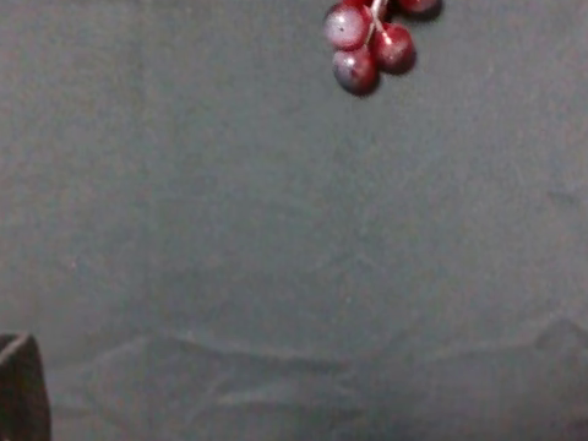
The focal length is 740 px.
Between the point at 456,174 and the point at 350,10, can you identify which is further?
the point at 456,174

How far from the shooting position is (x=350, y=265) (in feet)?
1.086

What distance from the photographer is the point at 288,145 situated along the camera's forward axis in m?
0.331

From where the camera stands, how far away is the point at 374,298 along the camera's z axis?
1.087ft

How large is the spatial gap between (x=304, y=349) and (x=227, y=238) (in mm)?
59

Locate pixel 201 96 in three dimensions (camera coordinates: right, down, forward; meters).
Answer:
(-0.041, -0.055, 0.328)

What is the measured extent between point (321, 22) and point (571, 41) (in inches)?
4.59

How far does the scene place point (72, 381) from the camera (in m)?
0.321

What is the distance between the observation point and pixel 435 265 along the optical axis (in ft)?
1.094

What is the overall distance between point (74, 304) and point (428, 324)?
153 mm

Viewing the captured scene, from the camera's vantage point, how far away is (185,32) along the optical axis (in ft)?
1.079

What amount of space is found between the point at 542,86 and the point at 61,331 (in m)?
0.239

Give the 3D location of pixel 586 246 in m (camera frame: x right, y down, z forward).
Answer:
(0.133, 0.012, 0.338)

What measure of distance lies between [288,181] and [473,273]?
3.66 inches

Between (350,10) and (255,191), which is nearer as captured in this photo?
(350,10)

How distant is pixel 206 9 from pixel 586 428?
0.252 m

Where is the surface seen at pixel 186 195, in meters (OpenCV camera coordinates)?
(-0.047, -0.011, 0.327)

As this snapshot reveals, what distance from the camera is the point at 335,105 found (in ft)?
1.091

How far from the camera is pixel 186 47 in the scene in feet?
1.078

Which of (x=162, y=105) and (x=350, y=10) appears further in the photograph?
(x=162, y=105)

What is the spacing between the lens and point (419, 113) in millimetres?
335
